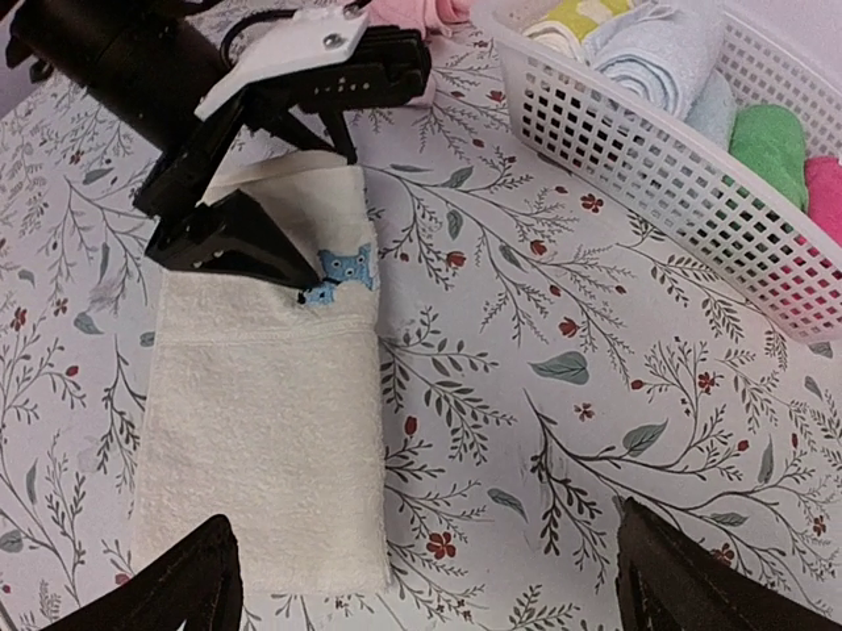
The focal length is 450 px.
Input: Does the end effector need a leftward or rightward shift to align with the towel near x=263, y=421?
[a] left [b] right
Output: a
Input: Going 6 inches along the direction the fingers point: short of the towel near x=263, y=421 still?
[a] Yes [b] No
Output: b
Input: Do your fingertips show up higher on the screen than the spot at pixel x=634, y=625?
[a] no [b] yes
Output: b
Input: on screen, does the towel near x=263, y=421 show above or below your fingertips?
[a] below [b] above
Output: b
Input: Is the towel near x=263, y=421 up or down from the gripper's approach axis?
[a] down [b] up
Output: a
